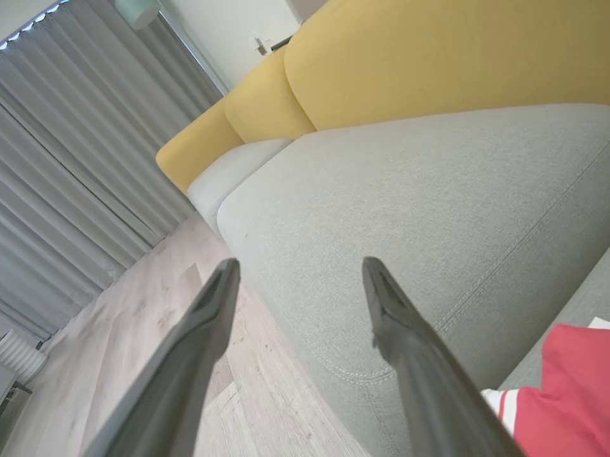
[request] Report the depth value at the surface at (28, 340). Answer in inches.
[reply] 107 inches.
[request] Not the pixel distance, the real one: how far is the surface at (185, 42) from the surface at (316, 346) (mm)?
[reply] 3198 millimeters.
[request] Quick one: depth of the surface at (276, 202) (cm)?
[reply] 82 centimeters.
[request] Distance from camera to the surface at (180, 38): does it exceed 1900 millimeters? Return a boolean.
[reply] True
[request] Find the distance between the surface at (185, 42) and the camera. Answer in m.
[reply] 2.80 meters.
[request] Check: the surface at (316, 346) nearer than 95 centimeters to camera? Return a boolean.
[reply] True
